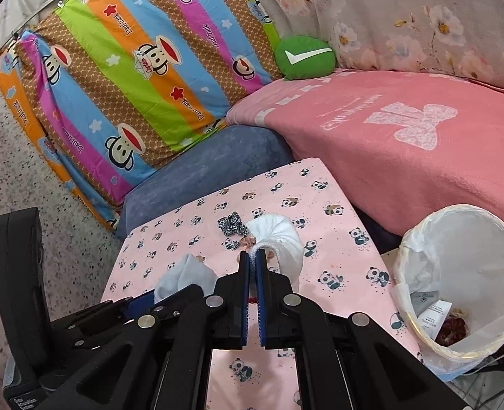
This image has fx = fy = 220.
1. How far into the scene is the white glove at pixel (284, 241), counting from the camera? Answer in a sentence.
In this image, the depth of the white glove at pixel (284, 241) is roughly 132 mm.
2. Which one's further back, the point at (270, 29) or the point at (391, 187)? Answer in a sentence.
Of the point at (270, 29) and the point at (391, 187), the one farther from the camera is the point at (270, 29).
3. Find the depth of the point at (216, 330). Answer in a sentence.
As far as I can tell, the point at (216, 330) is 68 mm from the camera.
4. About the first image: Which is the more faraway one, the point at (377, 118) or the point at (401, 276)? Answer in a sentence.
Between the point at (401, 276) and the point at (377, 118), the one that lies farther from the camera is the point at (377, 118).
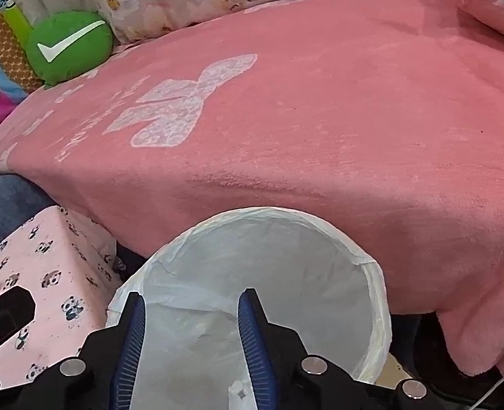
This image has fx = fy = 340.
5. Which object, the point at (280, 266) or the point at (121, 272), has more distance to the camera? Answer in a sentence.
Of the point at (280, 266) and the point at (121, 272), the one farther from the camera is the point at (121, 272).
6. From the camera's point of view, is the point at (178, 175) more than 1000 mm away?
No
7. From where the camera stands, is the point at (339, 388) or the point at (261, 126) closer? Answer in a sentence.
Looking at the point at (339, 388) and the point at (261, 126), what sits nearer the lens is the point at (339, 388).
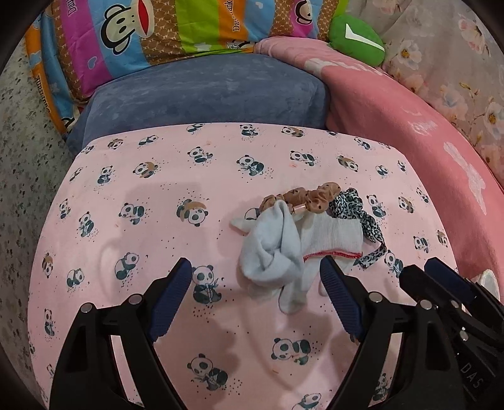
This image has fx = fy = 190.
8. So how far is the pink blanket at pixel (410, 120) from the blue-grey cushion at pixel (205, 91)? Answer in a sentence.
The distance from the pink blanket at pixel (410, 120) to the blue-grey cushion at pixel (205, 91) is 505 mm.
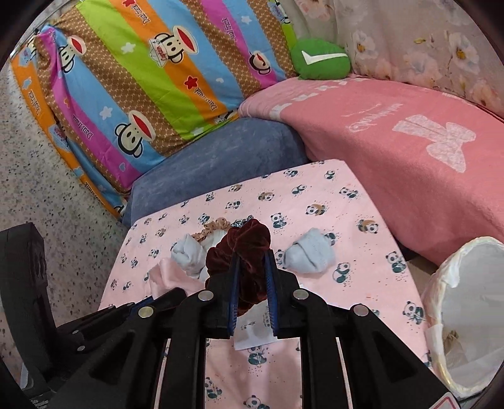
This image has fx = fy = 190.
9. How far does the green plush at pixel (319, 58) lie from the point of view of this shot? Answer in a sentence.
The camera is separated from the green plush at pixel (319, 58) by 801 mm.
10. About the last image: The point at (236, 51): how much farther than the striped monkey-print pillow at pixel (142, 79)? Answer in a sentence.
Depth-wise, the point at (236, 51) exceeds the striped monkey-print pillow at pixel (142, 79) by 131 mm.
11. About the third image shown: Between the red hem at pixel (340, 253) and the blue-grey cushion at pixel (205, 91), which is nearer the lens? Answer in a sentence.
Measured from the camera, the closer of the blue-grey cushion at pixel (205, 91) and the red hem at pixel (340, 253) is the red hem.
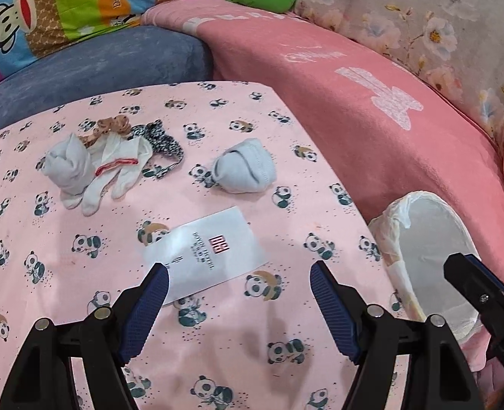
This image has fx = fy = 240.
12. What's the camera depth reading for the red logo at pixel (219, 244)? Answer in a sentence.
From the lens, the red logo at pixel (219, 244) is about 220 mm away.
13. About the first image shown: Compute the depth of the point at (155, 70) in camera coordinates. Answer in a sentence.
Relative to the camera, the point at (155, 70) sits at a depth of 782 mm.
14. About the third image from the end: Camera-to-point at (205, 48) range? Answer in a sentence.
Relative to the camera, the point at (205, 48) sits at a depth of 534 mm.
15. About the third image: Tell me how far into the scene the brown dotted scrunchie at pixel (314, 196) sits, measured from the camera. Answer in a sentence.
The camera sees the brown dotted scrunchie at pixel (314, 196) at a depth of 157 mm.
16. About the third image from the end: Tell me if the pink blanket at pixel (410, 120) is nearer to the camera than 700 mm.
Yes
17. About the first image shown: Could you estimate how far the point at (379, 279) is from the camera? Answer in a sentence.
The picture puts the point at (379, 279) at a depth of 249 mm.
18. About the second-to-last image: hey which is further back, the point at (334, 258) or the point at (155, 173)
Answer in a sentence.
Of the point at (334, 258) and the point at (155, 173), the one sitting further away is the point at (155, 173).
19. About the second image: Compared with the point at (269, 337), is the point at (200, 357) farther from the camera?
Yes
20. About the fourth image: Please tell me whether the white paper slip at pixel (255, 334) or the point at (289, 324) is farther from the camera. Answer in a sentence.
Of the pair the white paper slip at pixel (255, 334) and the point at (289, 324), the one farther out is the white paper slip at pixel (255, 334).
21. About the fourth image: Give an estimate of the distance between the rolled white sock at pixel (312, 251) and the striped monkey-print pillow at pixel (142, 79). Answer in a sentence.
Taking depth into account, the rolled white sock at pixel (312, 251) and the striped monkey-print pillow at pixel (142, 79) are 905 mm apart.
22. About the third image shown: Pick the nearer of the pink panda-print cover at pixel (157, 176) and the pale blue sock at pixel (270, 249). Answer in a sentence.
Of the pink panda-print cover at pixel (157, 176) and the pale blue sock at pixel (270, 249), the lower depth value goes to the pale blue sock.
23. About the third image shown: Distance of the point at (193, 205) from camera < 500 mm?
Yes
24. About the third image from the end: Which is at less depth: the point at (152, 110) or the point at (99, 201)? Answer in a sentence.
When the point at (152, 110) and the point at (99, 201) are compared by distance to the camera, the closer is the point at (99, 201).
